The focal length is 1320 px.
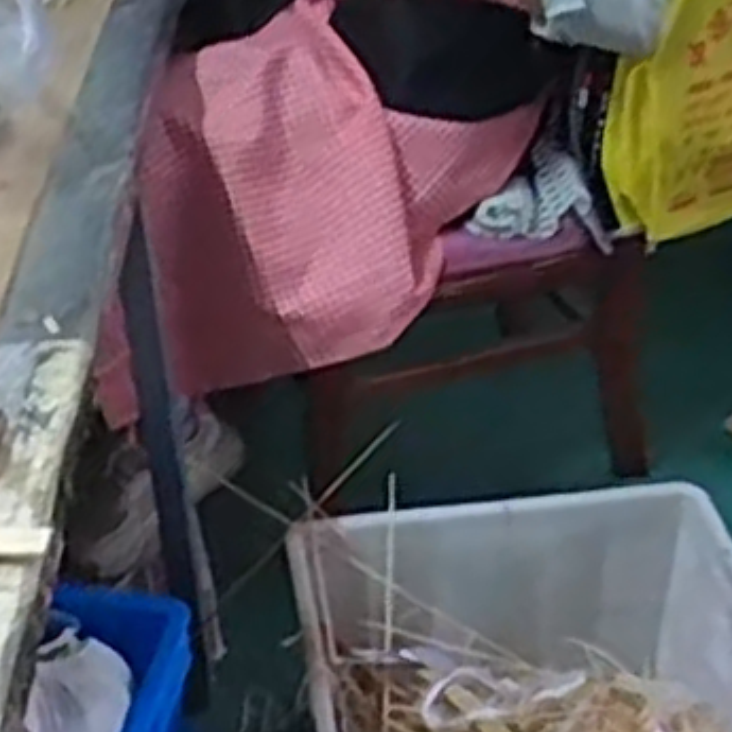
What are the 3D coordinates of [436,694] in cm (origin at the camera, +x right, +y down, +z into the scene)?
(6.0, 28.4, 112.3)

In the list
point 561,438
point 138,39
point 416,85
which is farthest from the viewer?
point 561,438

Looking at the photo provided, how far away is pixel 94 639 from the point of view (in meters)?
1.042

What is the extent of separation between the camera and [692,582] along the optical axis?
1.291 metres

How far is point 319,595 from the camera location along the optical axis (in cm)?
121.1

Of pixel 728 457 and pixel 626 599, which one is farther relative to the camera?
pixel 728 457

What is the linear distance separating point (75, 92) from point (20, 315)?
1.020 feet

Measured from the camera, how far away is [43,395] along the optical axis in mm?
747

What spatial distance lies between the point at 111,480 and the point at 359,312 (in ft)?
1.035

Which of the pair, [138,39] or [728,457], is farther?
[728,457]

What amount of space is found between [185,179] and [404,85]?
0.235 meters

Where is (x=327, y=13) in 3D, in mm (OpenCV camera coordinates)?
(-39, -350, 1343)

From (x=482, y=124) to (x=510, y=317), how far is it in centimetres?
35.7

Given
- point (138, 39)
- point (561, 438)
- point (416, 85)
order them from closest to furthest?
point (138, 39), point (416, 85), point (561, 438)

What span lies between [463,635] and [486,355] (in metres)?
0.328

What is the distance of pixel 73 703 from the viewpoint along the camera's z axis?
970 millimetres

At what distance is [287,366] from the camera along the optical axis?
1.319m

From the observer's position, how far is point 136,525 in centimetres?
136.5

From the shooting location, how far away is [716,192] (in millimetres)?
1440

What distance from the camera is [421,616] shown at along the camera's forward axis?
4.082 feet

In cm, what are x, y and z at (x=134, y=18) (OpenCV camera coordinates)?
(-20.2, -30.2, 117.0)

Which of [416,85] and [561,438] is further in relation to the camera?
[561,438]

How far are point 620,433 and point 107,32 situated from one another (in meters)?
0.780
